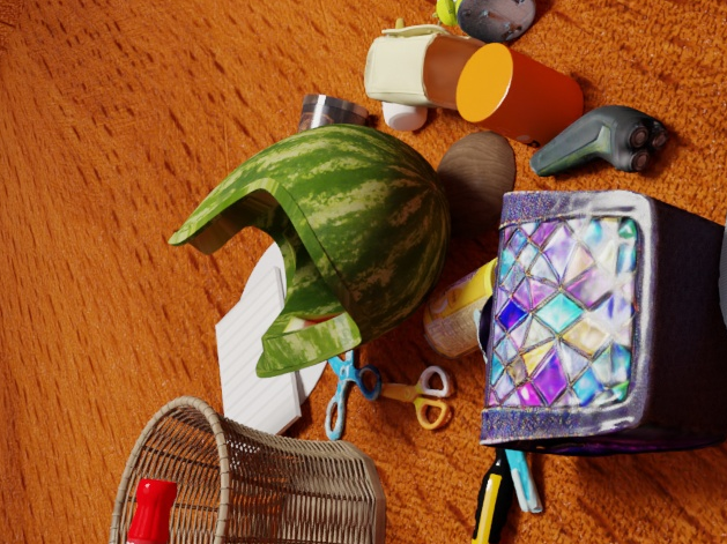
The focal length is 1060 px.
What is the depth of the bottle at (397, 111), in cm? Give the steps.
Edge pixels: (386, 31), (412, 131)
True size parallel to the image plane ≈ 11.9 cm
Size in pixels = √((412 − 386)² + (131 − 31)²) = 103 px
Depth = focal length × true size ÷ size in pixels = 1060 × 11.9 ÷ 103 = 122.5 cm
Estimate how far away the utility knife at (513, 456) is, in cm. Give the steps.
Edge pixels: (481, 308), (533, 513)
True size parallel to the image plane ≈ 18.5 cm
Size in pixels = √((533 − 481)² + (513 − 308)²) = 211 px
Depth = focal length × true size ÷ size in pixels = 1060 × 18.5 ÷ 211 = 92.9 cm
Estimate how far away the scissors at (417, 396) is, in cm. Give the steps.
Edge pixels: (381, 394), (452, 394)
True size parallel to the image plane ≈ 7.2 cm
Size in pixels = 452 − 381 = 71 px
Depth = focal length × true size ÷ size in pixels = 1060 × 7.2 ÷ 71 = 107.5 cm
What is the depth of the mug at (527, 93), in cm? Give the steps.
Edge pixels: (464, 65), (577, 118)
True size parallel to the image plane ≈ 12.0 cm
Size in pixels = √((577 − 464)² + (118 − 65)²) = 125 px
Depth = focal length × true size ÷ size in pixels = 1060 × 12.0 ÷ 125 = 101.8 cm
